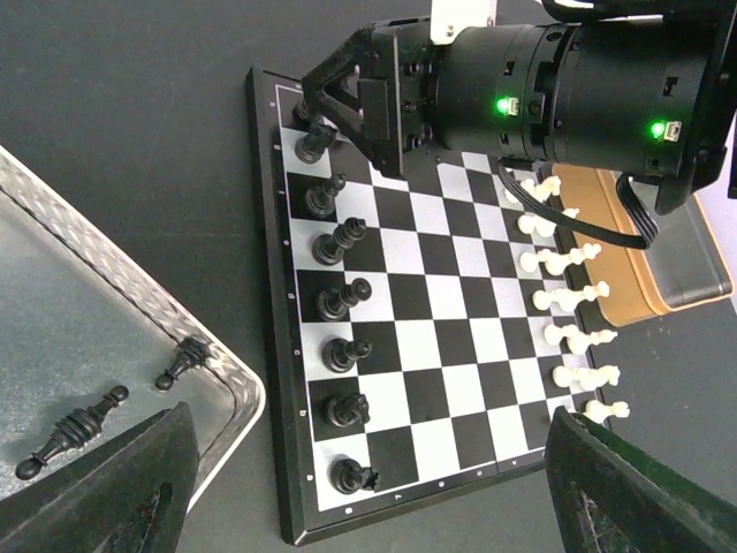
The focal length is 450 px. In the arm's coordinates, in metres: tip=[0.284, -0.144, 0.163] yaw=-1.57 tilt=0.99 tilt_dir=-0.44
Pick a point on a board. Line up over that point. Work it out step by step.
Board: pixel (449, 347)
Where the gripper would land: (228, 452)
Offset right in the image ≈ 0.146 m
Offset up in the image ≈ 0.073 m
Image right, in the arm's axes = (cos(yaw), sin(yaw)) = (cos(-1.57), sin(-1.57)) = (0.001, -1.000)
Image up, in the arm's axes = (-sin(yaw), cos(yaw)) = (1.000, 0.001)
Move = offset right × image right + offset up × image up = 0.146 × (0.001, -1.000) + 0.073 × (1.000, 0.001) = (0.073, -0.146) m
Target = tip + move = (0.284, -0.144) + (0.073, -0.146) = (0.357, -0.290) m
Length of the move = √(0.073² + (-0.146)²) = 0.163 m
Already lined up (within 0.02 m)? 0.163 ≥ 0.02, so no
